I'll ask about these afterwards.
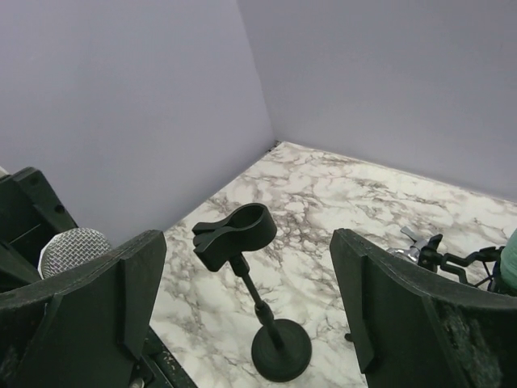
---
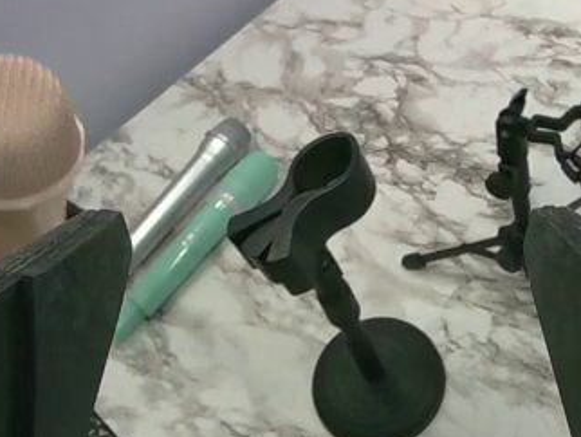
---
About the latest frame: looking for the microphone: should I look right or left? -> left
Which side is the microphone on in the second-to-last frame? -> left
